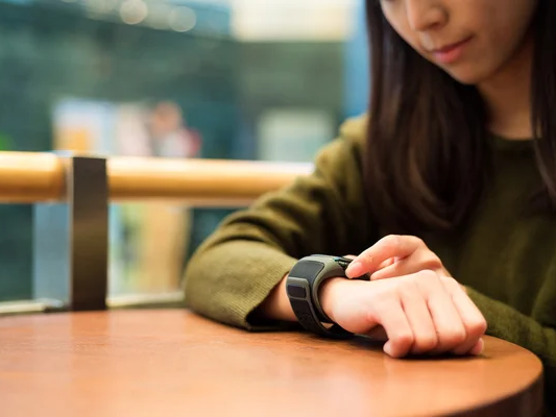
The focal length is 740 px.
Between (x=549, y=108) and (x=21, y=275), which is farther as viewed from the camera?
(x=21, y=275)

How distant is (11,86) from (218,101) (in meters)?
1.29

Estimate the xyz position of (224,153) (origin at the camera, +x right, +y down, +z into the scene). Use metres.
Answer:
(-0.30, -0.31, 4.19)

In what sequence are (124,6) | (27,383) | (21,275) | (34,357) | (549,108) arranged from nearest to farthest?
(27,383)
(34,357)
(549,108)
(21,275)
(124,6)

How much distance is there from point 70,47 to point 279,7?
4.63 ft

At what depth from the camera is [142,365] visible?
0.60 m

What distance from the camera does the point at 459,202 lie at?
1.07 m

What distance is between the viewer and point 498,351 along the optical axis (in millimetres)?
679

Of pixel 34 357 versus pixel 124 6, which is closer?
pixel 34 357

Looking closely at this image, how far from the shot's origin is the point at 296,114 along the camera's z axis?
14.6 feet

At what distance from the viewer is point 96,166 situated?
3.52ft

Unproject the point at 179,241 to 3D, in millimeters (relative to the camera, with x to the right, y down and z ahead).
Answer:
(-322, 108, 2441)

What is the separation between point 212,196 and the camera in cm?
124

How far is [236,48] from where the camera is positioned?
4.34 metres

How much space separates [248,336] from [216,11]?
365 cm

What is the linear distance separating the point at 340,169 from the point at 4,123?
7.73ft

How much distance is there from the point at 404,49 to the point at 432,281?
553 mm

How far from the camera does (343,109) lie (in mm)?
4500

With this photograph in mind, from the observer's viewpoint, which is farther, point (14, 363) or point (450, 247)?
point (450, 247)

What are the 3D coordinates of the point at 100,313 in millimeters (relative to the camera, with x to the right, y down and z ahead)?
(-232, 137, 973)

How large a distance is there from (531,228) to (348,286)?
0.37 metres

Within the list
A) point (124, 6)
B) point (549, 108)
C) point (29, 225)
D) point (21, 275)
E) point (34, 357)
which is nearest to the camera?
point (34, 357)

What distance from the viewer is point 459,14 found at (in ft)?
2.91
